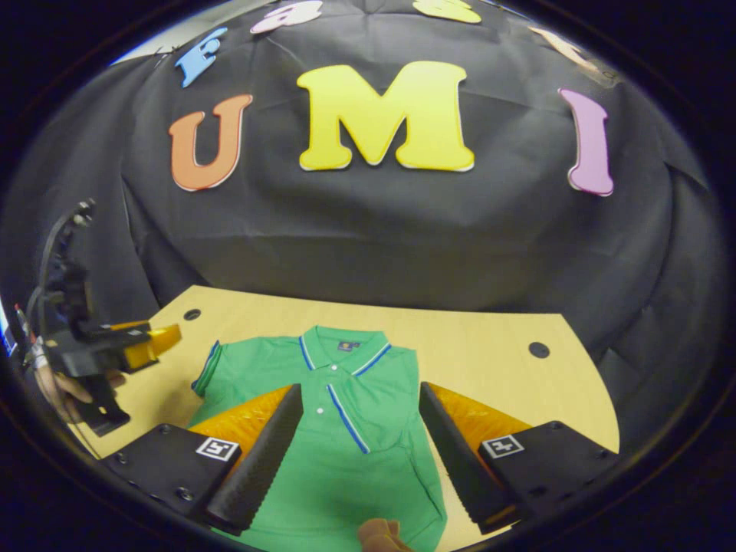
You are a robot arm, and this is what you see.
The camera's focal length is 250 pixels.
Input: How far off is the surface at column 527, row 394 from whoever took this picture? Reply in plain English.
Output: The distance from the camera to the surface at column 527, row 394 is 12.6 inches.
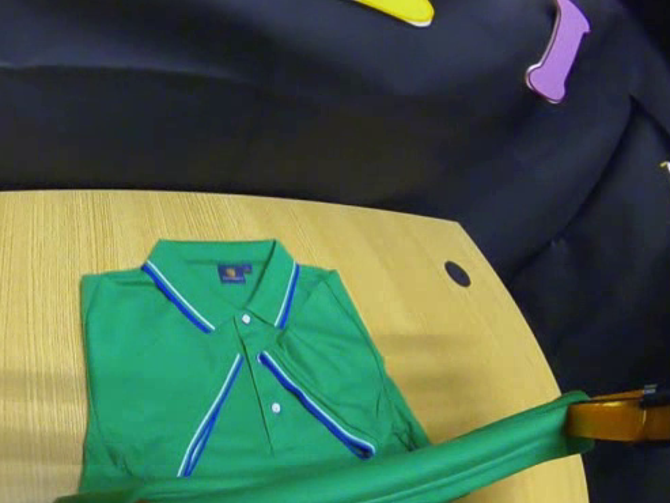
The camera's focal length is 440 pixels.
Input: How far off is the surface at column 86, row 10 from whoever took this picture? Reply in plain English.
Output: The distance from the camera to the surface at column 86, row 10 is 10.8 inches.
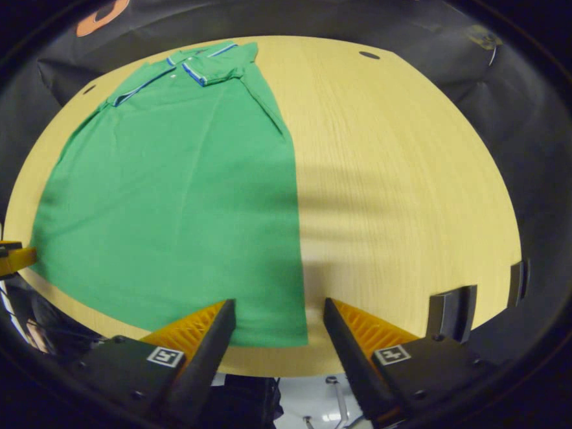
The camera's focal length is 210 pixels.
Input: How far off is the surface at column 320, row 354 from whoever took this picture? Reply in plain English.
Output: The distance from the camera to the surface at column 320, row 354 is 4.9 inches.
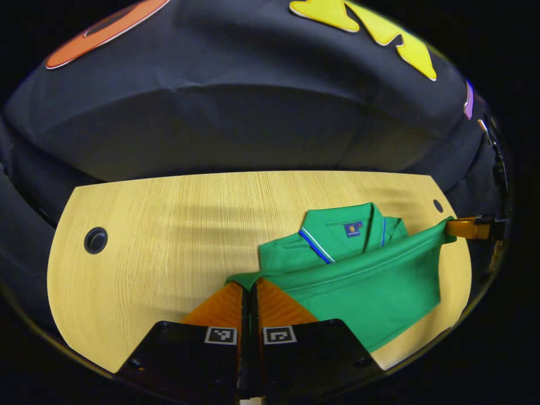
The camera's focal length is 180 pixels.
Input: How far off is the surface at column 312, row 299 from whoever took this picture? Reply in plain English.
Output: The distance from the camera to the surface at column 312, row 299 is 7.1 inches.
